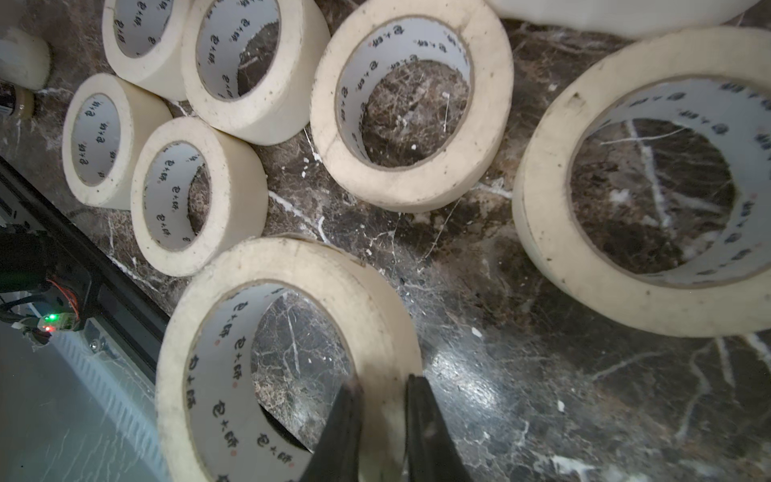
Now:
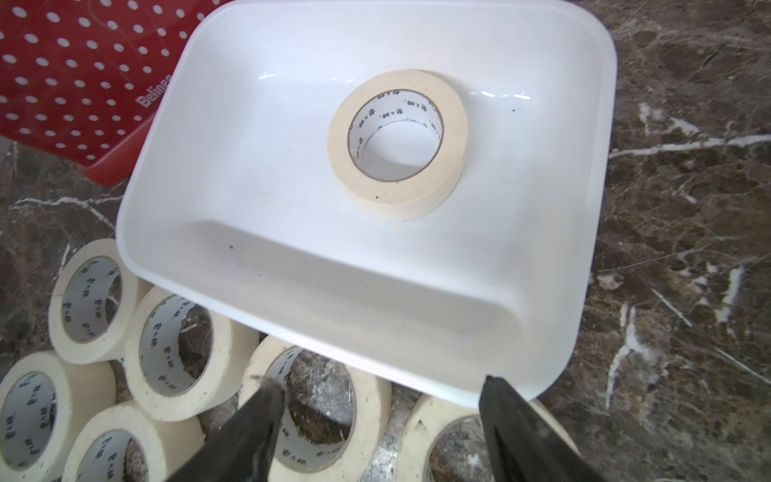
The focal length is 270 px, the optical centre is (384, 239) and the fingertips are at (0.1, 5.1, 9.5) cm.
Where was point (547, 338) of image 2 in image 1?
out of view
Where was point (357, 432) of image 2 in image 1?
[471, 119]
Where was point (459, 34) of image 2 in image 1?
out of view
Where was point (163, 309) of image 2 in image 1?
[220, 10]
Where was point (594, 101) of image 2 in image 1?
out of view
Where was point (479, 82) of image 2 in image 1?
out of view
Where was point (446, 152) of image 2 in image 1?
out of view
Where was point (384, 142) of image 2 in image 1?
out of view
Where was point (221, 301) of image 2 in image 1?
out of view
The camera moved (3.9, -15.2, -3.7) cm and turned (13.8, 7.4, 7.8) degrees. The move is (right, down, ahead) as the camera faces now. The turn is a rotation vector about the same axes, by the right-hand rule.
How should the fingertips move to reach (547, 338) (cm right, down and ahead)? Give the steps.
Match in image 1: out of view, so can't triangulate
Estimated depth ≈ 14.9 cm
Right of the camera ≈ 9.0 cm
Down from the camera ≈ 5.1 cm
From the fingertips = (right, down, depth) - fingertips = (9.0, 5.1, 14.9) - (0.1, 5.1, 9.5) = (8.9, 0.0, 5.4) cm
If I closed now, would that point be between the fingertips? no
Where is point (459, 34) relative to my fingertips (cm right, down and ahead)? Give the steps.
Match in image 1: out of view, so can't triangulate
Estimated depth ≈ 21.3 cm
Right of the camera ≈ 6.0 cm
Down from the camera ≈ -15.1 cm
From the fingertips = (right, down, depth) - fingertips = (6.0, -15.1, 21.3) - (0.1, 5.1, 9.5) = (5.9, -20.2, 11.8) cm
If I closed now, would that point be between the fingertips? no
